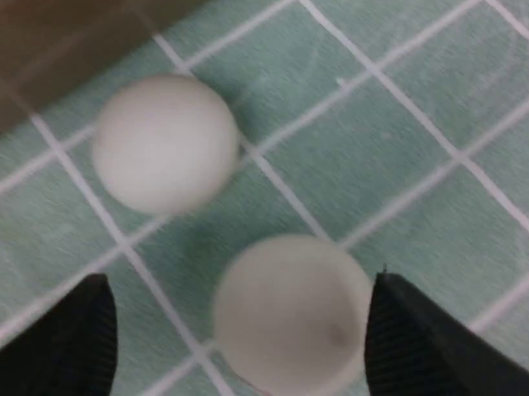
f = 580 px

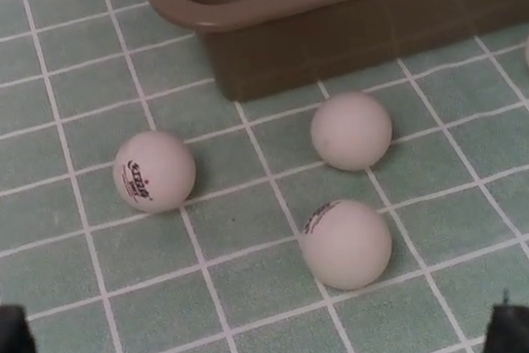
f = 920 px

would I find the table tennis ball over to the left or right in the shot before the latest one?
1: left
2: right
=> 1
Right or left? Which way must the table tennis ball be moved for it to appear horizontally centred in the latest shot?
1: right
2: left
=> 2
